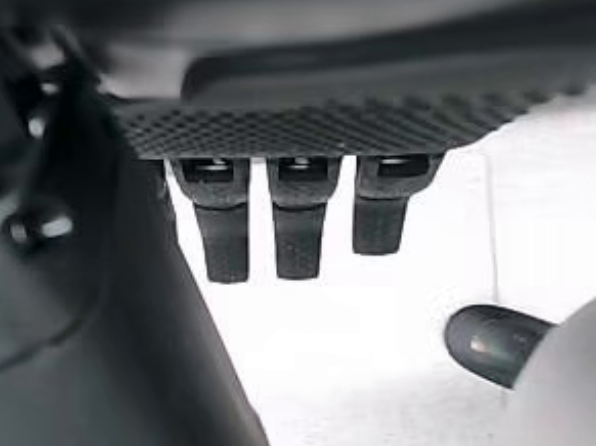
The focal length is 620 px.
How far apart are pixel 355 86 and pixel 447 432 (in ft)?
1.837

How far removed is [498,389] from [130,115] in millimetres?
555

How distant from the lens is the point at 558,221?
0.589m

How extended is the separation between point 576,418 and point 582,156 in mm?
517

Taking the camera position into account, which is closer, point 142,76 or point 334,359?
point 142,76

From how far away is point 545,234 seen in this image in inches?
23.15

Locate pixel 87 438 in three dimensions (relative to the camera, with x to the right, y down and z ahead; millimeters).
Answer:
(-22, 22, 59)

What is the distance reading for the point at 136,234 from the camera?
0.062m

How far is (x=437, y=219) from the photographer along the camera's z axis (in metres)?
0.611

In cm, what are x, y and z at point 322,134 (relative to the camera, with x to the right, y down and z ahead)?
(0.3, -1.1, 8.5)

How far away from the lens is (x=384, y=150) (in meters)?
0.092

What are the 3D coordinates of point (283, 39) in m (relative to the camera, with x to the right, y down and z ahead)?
(-0.001, -0.015, 0.055)

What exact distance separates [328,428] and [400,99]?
0.566m

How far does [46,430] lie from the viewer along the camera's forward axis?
0.188 ft

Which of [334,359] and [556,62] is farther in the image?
[334,359]

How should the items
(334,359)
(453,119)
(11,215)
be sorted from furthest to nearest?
(334,359)
(453,119)
(11,215)

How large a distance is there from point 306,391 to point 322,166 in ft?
1.646

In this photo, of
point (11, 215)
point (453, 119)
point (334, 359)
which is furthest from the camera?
point (334, 359)

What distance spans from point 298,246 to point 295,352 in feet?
1.512

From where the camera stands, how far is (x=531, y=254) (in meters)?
0.586

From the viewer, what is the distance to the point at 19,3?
1.91 inches

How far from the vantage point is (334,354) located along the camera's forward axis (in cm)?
60.5
